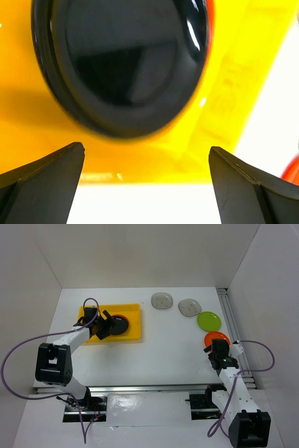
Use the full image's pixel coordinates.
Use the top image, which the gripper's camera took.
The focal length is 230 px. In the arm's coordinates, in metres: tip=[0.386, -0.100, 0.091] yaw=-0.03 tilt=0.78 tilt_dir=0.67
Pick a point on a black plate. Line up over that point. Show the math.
Black plate: at (124, 50)
Spot straight below the gripper: (121, 132)
Error right in the picture ≈ 0.008 m
Error up in the picture ≈ 0.058 m
Picture right, in the arm's axes = (cos(yaw), sin(yaw)) = (cos(-0.03), sin(-0.03)) = (1.000, -0.030)
Picture up, in the arm's axes = (-sin(yaw), cos(yaw)) = (0.030, 1.000)
Move = error right × picture right + error up × picture up = 0.008 × (1.000, -0.030) + 0.058 × (0.030, 1.000) = (0.010, 0.058) m
Target = tip + move = (0.386, -0.100) + (0.010, 0.058) = (0.396, -0.042) m
Distance to move = √(0.010² + 0.058²) = 0.059 m
Lined up before the move (within 0.02 m)? 0.059 ≥ 0.02, so no
